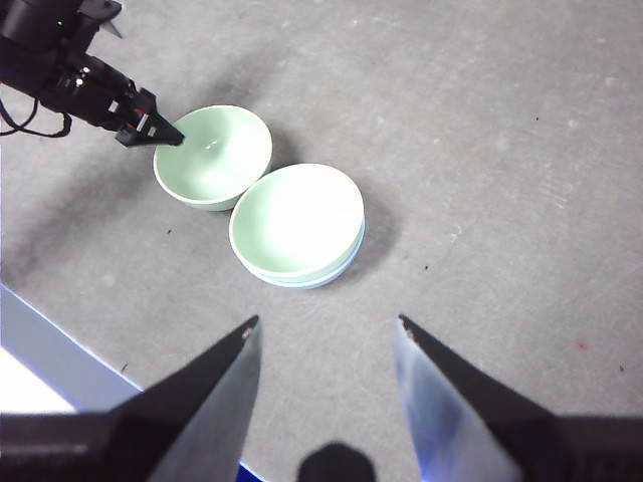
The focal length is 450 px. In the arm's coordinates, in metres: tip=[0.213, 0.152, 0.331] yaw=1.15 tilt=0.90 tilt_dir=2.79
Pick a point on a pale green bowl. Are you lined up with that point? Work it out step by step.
Pale green bowl: pixel (295, 223)
Going straight down, the gripper lands at: (353, 447)
Offset right in the picture: about -0.061 m
Offset up in the picture: about 0.232 m
Picture right, in the arm's axes = (cos(yaw), sin(yaw)) = (cos(1.15), sin(1.15)) = (0.408, 0.913)
Picture up, in the arm's axes = (-sin(yaw), cos(yaw)) = (-0.913, 0.408)
Move = offset right * picture right + offset up * picture up = -0.061 * (0.408, 0.913) + 0.232 * (-0.913, 0.408) = (-0.237, 0.039) m
Goal = tip + move = (0.213, 0.152) + (-0.237, 0.039) = (-0.024, 0.191) m
Length of the move = sqrt((-0.237)^2 + 0.039^2) = 0.240 m
Lined up (within 0.02 m)? 0.240 >= 0.02, so no
